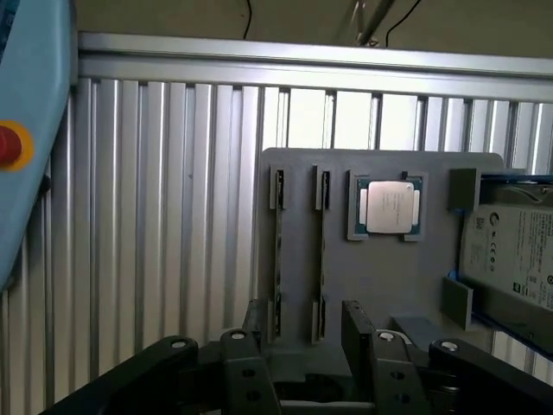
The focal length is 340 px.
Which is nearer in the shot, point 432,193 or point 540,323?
point 540,323

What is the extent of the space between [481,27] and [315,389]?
1320 mm

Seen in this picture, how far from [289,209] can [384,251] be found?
9.0cm

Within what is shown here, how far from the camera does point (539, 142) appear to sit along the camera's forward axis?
0.968ft

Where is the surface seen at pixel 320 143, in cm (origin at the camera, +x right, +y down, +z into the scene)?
(3.9, -5.9, 29.2)

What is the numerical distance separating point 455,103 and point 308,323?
0.23 m

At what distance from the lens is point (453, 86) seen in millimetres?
290

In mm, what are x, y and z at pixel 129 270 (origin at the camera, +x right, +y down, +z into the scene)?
(-129, 52, 298)

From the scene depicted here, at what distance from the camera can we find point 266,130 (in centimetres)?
29.1

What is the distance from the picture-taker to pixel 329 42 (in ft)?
3.61

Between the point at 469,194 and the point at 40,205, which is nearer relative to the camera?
the point at 469,194

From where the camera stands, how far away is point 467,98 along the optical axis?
0.956ft

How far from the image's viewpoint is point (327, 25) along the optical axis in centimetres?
109.5

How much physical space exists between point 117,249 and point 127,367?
9.15 inches

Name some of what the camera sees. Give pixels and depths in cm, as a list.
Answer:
- grey holder (406, 286): 29.5 cm
- processor (388, 207): 27.5 cm
- ribbed desk (173, 216): 29.5 cm
- ram (321, 234): 28.9 cm

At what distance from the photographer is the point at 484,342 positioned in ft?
1.00

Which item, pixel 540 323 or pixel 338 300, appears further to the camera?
pixel 338 300

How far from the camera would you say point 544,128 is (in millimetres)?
295
